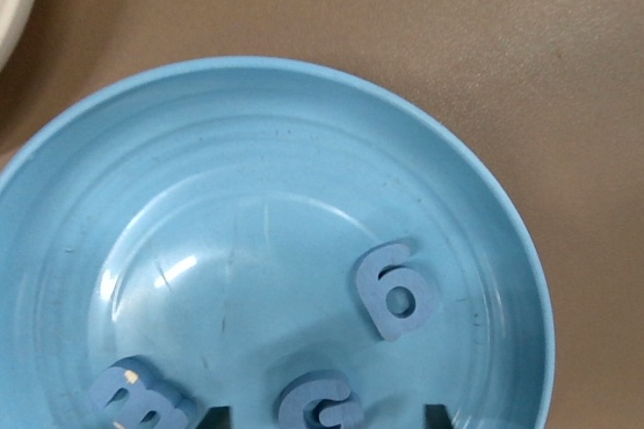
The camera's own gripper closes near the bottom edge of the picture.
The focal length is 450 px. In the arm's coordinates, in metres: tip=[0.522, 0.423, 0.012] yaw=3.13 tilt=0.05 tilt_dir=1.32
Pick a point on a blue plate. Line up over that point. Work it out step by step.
Blue plate: pixel (185, 223)
Going straight down, the gripper lands at: (327, 415)
Offset right in the image: about -0.050 m
Offset up in the image: about 0.072 m
Image right, in the arm's axes = (cos(yaw), sin(yaw)) = (cos(3.13), sin(3.13)) = (-1.000, 0.012)
Image up, in the arm's axes = (-sin(yaw), cos(yaw)) = (-0.012, -1.000)
Move = offset right * image right + offset up * image up = -0.050 * (-1.000, 0.012) + 0.072 * (-0.012, -1.000) = (0.049, -0.073) m
New position = tip + move = (0.522, 0.423) + (0.049, -0.073) = (0.571, 0.350) m
Distance to move = sqrt(0.049^2 + (-0.073)^2) = 0.088 m
Lined up before moving (within 0.02 m)? 0.088 >= 0.02, so no
